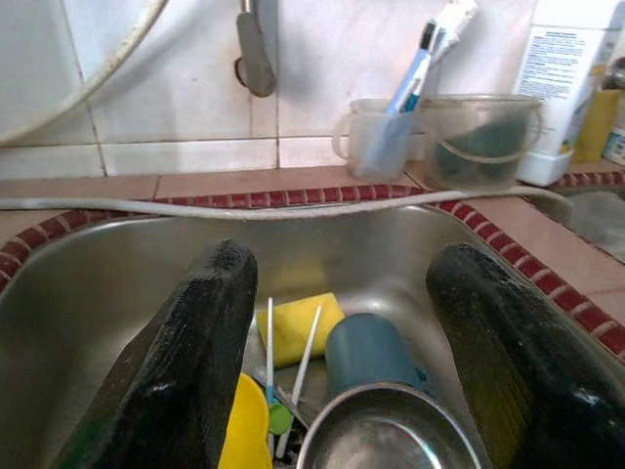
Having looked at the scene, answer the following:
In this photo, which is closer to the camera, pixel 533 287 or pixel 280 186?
pixel 533 287

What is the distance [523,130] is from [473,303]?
377 mm

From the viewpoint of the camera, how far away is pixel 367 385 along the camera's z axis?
309mm

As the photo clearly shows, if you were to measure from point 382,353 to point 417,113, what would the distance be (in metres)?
0.24

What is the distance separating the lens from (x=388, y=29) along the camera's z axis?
0.42 meters

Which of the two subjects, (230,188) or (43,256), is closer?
(43,256)

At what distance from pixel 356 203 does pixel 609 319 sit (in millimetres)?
242

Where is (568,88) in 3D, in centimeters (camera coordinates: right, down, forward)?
(26.1, -14.7, 40.5)

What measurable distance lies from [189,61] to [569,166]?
48.6cm

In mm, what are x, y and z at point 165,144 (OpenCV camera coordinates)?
(-162, -94, 426)

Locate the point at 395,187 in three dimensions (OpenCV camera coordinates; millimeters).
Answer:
(88, -49, 438)

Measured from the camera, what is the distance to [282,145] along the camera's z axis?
1.508 feet

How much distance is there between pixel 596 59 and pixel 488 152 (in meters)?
0.14

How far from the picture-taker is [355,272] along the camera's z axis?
45.4 cm

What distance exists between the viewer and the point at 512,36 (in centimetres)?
46.1

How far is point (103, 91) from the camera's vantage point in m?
0.39

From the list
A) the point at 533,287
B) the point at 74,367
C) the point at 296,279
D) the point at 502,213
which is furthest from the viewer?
the point at 296,279

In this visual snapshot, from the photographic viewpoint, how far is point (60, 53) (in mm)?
363

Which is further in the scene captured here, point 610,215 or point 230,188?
point 610,215

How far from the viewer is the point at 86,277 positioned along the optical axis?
35.2cm

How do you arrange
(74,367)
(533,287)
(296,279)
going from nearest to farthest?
1. (533,287)
2. (74,367)
3. (296,279)

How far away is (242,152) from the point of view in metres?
0.45

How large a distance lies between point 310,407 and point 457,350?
32.6 cm
